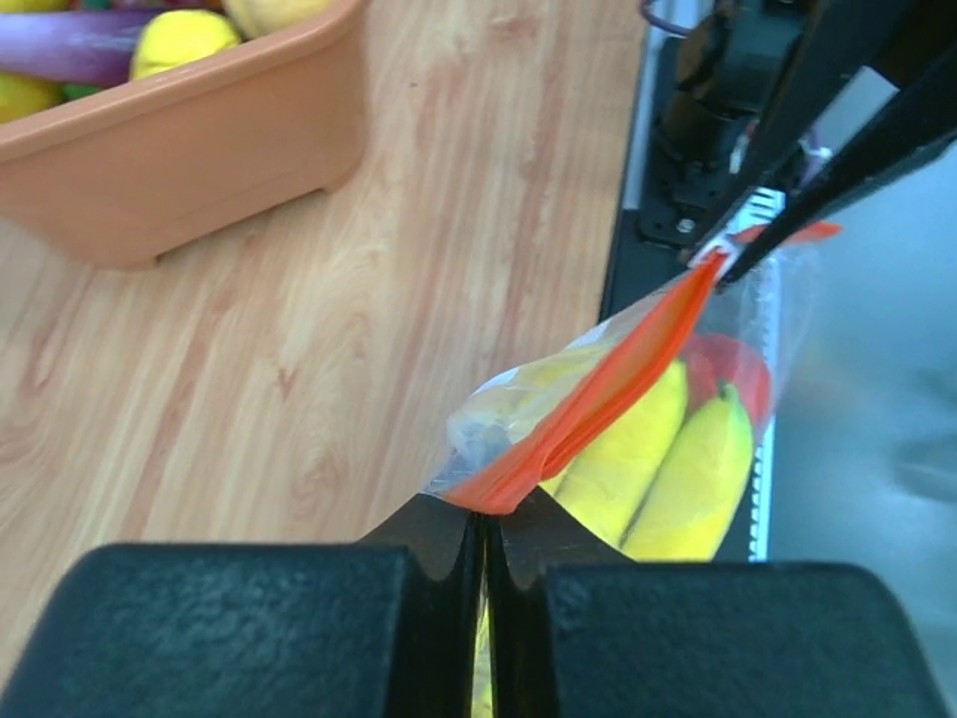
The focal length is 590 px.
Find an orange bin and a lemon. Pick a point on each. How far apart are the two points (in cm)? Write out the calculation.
Orange bin: pixel (124, 172), depth ≈ 29.7 cm
Lemon: pixel (177, 38), depth ≈ 27.9 cm
Offset across the image ≈ 7.0 cm
Depth offset = 29.7 − 27.9 = 1.8 cm
Straight-line distance = √(offset across the image² + depth offset²) = √(7.0² + 1.8²) = 7.2 cm
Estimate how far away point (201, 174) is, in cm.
32.8
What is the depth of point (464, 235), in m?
0.44
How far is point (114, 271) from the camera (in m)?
0.40
